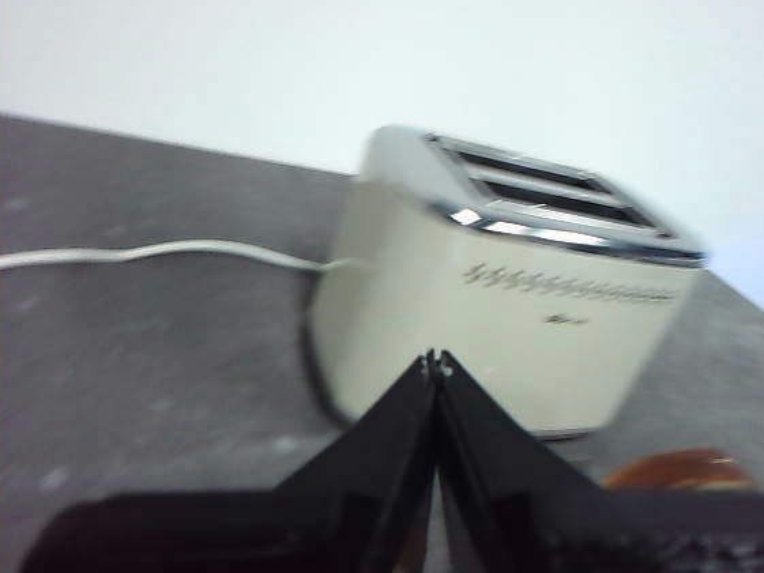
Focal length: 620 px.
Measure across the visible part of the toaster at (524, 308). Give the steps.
Real size: about 23.6 cm
Edge pixels: (336, 262), (657, 342)
Apparent size = sqrt((657 - 336)^2 + (342 - 262)^2) = 331 px
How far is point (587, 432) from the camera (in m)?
0.48
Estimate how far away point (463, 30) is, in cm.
81.6
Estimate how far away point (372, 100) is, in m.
0.82
